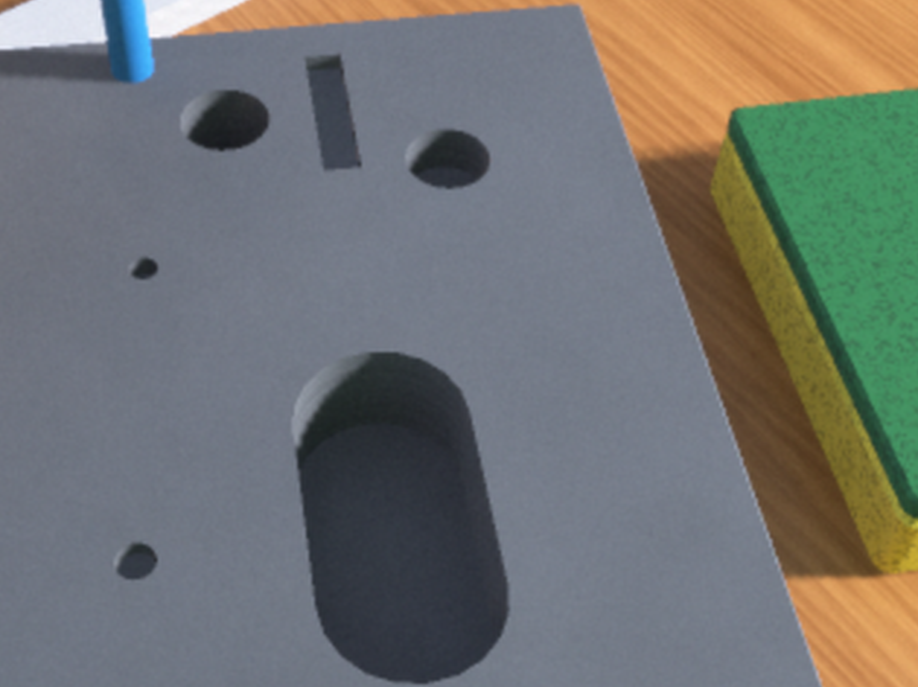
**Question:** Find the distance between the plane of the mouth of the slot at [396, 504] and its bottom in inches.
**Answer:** 1.0

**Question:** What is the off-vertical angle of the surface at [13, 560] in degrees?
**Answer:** 90

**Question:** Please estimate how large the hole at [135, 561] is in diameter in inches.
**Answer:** 0.3

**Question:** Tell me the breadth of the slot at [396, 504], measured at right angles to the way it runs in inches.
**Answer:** 1.4

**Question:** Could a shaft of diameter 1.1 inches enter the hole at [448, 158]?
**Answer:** no

